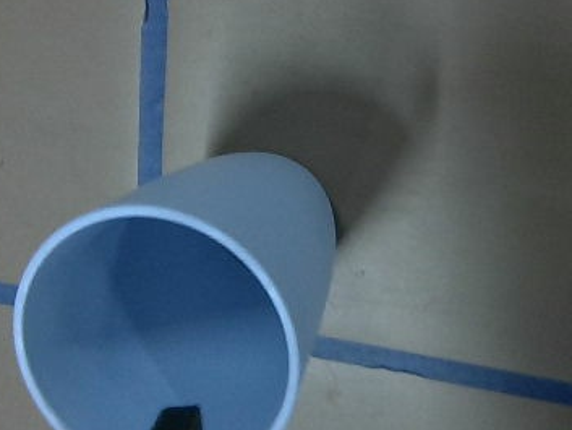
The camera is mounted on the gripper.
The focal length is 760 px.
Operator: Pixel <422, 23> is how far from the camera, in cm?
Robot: It's 26.6 cm away.
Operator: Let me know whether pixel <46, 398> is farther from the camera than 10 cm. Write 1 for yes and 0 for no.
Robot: 1
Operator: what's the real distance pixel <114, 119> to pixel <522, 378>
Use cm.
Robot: Somewhere around 19.6 cm.
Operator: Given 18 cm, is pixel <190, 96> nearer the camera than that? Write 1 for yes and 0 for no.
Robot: 0
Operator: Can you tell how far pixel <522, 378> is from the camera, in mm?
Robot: 307 mm from the camera.
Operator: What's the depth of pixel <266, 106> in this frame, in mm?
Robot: Roughly 295 mm from the viewpoint.
